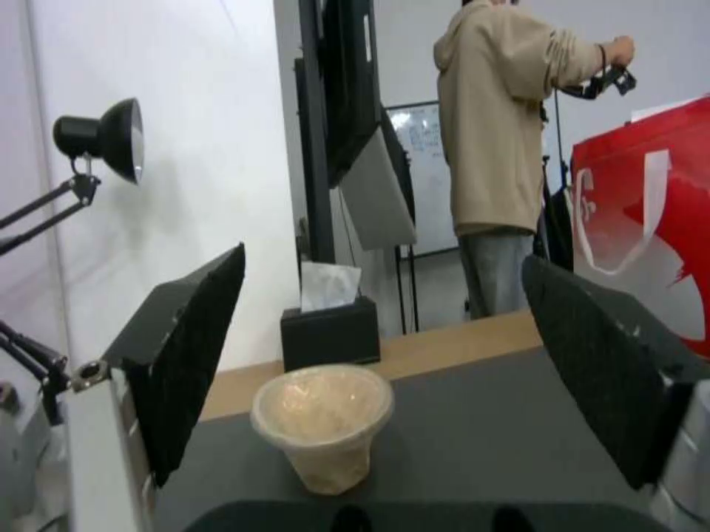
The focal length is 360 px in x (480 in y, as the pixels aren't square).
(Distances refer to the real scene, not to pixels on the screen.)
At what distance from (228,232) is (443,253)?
2.423 meters

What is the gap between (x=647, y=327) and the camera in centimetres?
9.1

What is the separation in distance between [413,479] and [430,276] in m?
2.737

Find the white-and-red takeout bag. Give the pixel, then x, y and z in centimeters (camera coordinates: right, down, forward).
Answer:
(651, 221), at (41.0, -4.8, 48.9)

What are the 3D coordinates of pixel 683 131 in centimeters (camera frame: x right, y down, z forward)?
(44.7, -13.9, 48.2)

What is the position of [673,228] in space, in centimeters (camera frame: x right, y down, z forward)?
(44.5, -4.1, 49.3)

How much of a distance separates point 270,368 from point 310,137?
0.516 meters

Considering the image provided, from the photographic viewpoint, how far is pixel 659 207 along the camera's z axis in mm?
486

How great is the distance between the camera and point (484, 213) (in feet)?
4.301

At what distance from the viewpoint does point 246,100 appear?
860 mm

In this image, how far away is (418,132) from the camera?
2.969 meters

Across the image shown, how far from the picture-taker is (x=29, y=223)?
77.8 cm

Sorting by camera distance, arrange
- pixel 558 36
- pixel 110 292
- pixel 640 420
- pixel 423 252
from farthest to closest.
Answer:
pixel 423 252 > pixel 558 36 > pixel 110 292 > pixel 640 420

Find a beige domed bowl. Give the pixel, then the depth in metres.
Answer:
(321,425), 0.455 metres

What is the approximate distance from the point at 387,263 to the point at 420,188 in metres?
0.549

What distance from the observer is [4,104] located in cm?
76.8

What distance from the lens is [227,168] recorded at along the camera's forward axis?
2.819 ft

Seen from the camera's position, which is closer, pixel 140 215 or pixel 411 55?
pixel 140 215

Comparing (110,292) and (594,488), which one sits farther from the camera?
(110,292)
